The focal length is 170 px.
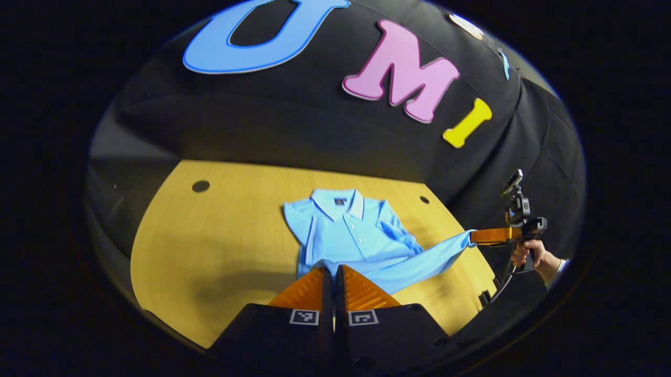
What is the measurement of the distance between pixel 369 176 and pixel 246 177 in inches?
18.31

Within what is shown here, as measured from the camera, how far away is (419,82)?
0.32m

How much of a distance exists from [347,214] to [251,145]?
34.4cm

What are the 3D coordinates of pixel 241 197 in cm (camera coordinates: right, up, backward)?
(-25.6, -1.5, -39.2)

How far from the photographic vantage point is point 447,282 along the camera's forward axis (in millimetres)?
335

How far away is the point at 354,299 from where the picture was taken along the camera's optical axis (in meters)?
0.08

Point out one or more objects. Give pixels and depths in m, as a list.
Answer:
- shirt [356, 235]: 0.407 m
- wooden table [220, 235]: 0.279 m

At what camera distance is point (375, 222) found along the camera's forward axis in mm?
471

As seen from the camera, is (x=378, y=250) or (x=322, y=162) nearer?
(x=378, y=250)

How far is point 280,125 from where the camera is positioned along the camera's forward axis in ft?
1.21

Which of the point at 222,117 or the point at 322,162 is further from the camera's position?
the point at 322,162

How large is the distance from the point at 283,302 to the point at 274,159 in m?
0.48

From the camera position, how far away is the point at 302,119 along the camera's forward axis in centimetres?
37.0

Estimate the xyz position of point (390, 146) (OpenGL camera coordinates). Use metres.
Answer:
(0.171, 0.174, -0.533)

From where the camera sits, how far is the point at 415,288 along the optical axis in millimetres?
306

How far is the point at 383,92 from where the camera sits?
344mm

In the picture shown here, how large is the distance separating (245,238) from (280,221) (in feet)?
0.32

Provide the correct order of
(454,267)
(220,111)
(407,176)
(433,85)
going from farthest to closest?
(407,176) > (454,267) > (433,85) > (220,111)
